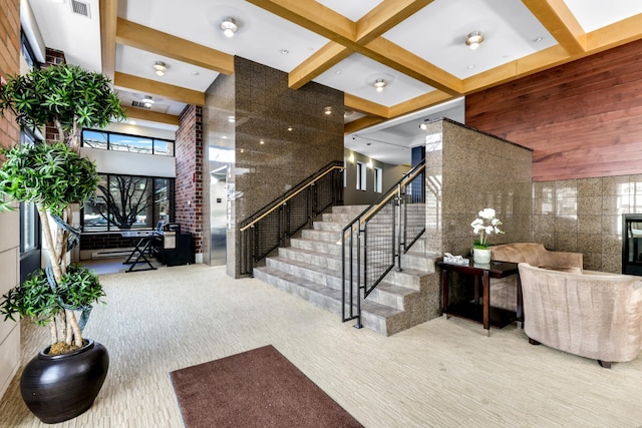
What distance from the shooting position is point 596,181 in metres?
4.68

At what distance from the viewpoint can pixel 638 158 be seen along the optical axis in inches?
170

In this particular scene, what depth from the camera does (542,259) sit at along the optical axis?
447cm

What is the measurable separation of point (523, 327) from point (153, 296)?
485 centimetres

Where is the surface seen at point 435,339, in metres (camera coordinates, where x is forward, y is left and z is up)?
(2.95, -1.14, -1.25)

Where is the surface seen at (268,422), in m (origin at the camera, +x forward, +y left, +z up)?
(1.79, 0.32, -1.26)

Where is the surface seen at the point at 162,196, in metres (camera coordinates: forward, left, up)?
(9.01, 4.83, 0.52)

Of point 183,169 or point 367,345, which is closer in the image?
point 367,345

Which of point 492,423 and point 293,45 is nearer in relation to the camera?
point 492,423

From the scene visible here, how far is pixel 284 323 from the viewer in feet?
11.0

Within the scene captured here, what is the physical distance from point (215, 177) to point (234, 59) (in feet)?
8.03

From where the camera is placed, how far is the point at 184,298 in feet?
14.2

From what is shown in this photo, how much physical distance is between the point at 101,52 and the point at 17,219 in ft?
12.0

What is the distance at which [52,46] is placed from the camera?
4434 mm

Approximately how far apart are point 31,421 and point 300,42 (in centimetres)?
536

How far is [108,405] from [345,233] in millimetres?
2446

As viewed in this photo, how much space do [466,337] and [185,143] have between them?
7.73 meters

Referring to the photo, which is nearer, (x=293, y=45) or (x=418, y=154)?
(x=293, y=45)

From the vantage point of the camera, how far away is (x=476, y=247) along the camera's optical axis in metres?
3.38

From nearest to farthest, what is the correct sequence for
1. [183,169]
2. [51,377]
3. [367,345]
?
[51,377]
[367,345]
[183,169]

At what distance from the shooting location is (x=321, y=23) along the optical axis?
12.6 feet

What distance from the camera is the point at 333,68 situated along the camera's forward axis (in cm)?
575

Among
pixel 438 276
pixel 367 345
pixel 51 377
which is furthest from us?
pixel 438 276
